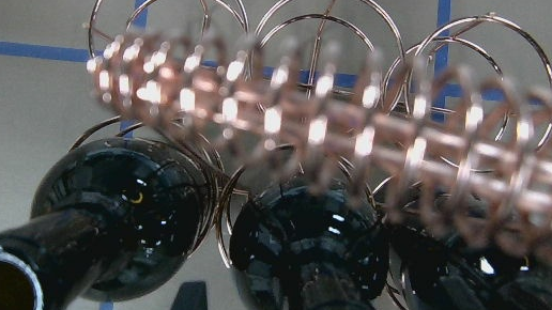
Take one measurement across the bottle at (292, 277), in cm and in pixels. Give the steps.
Physical size ≈ 6.5 cm
Edges: (237, 280), (386, 272)
Apparent size = √((386 − 237)² + (280 − 272)²) = 149 px
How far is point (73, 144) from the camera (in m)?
0.371
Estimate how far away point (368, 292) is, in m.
0.209
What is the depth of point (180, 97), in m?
0.178
